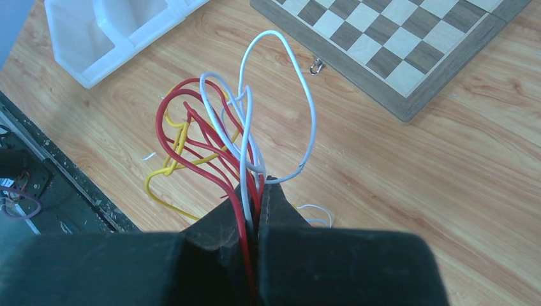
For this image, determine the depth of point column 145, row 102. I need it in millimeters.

It's roughly 497 mm from the lens.

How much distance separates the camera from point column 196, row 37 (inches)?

Point column 196, row 37 sits about 18.6 in away.

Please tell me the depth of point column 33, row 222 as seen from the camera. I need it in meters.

The camera is 0.561 m from point column 33, row 222.

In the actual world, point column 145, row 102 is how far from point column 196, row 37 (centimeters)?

roughly 14.8 cm

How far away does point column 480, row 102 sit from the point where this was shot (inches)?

That's 12.2 in.

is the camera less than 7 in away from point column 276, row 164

No.

